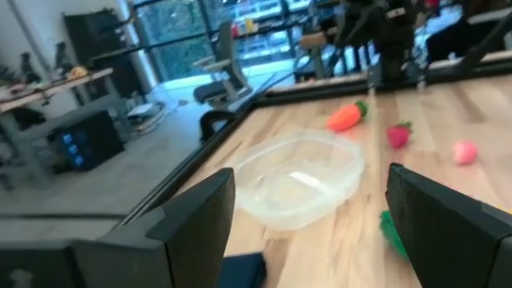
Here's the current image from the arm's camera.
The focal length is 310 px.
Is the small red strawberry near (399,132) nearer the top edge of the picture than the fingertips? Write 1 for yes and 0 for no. 1.
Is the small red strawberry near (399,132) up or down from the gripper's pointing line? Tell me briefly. Go down.
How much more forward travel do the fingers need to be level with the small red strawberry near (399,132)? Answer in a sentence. For the fingertips to be even with the small red strawberry near (399,132), the arm must advance 33.9 cm.
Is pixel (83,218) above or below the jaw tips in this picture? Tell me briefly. In the picture, pixel (83,218) is below the jaw tips.
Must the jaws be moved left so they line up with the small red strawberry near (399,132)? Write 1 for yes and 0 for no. 0
